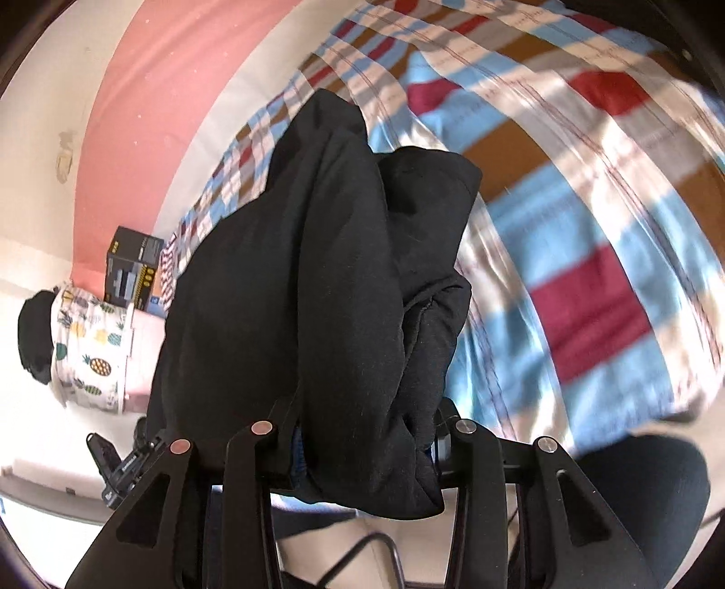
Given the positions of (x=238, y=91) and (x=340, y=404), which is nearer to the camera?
(x=340, y=404)

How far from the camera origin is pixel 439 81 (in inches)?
10.32

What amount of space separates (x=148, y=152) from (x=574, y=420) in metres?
1.220

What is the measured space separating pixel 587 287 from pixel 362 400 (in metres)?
0.155

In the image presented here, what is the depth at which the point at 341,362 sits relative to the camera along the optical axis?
9.5 cm

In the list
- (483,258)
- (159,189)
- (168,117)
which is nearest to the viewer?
(483,258)

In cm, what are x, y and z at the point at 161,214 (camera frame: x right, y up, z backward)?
(-84.4, 38.7, -92.4)

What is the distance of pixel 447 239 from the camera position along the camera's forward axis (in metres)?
0.140

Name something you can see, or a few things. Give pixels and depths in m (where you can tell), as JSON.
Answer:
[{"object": "dark printed box", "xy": [136, 267], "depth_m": 0.923}, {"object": "dark chair seat", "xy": [644, 480]}, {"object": "pineapple-print cloth", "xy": [91, 345]}, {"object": "checked bedspread", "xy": [589, 254], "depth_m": 0.134}]

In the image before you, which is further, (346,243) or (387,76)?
(387,76)

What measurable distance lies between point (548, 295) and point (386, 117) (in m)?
0.314

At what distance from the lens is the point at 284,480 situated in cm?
6.3

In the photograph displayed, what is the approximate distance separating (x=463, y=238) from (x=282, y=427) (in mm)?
193

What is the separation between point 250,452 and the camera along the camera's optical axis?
0.209ft

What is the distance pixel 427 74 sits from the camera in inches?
10.73

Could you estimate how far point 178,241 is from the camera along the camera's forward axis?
92.6 cm

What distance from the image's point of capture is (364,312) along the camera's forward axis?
0.099 meters

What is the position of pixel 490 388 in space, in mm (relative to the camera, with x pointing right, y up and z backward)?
(85, -54, -162)
